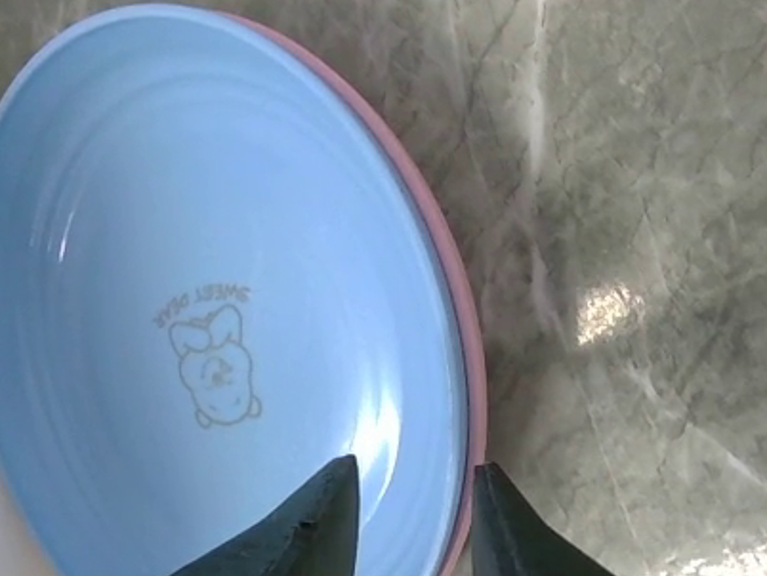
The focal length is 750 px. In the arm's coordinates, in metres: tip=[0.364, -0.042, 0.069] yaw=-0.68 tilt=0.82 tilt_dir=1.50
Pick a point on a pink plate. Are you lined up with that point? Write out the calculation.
Pink plate: at (464, 323)
Going straight down, the gripper lands at: (541, 411)
Gap right in the image: about -0.011 m
Gap up in the image: about 0.026 m
Image right, in the arm's axes = (cos(yaw), sin(yaw)) = (cos(-0.68), sin(-0.68)) = (0.778, -0.629)
Image up, in the arm's axes = (-sin(yaw), cos(yaw)) = (0.629, 0.778)
Move = gap right * image right + gap up * image up = -0.011 * (0.778, -0.629) + 0.026 * (0.629, 0.778) = (0.008, 0.027) m
Goal = tip + move = (0.364, -0.042) + (0.008, 0.027) = (0.372, -0.015) m
Length of the move = sqrt(0.008^2 + 0.027^2) = 0.028 m
Lined up (within 0.02 m)? 0.028 >= 0.02, so no
